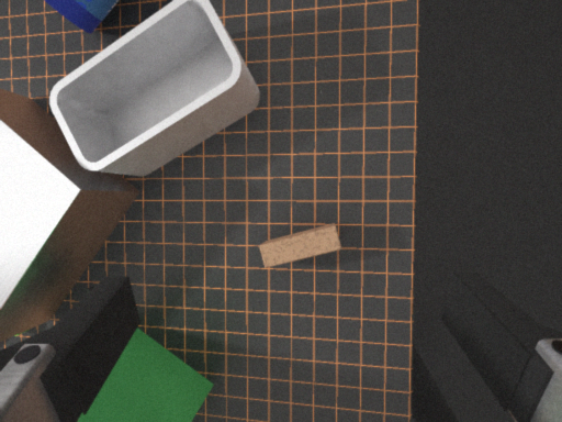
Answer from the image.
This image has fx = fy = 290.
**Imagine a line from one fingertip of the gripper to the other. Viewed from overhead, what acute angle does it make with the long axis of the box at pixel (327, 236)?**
15°.

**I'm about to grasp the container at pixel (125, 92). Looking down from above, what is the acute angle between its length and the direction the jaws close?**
28°.

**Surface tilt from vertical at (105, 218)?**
0°.

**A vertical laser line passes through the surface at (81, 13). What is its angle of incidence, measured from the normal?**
86°.

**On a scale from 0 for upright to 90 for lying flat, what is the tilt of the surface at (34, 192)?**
90°.

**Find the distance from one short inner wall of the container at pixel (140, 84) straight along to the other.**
12.8 centimeters.

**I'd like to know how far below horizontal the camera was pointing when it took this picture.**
81°.

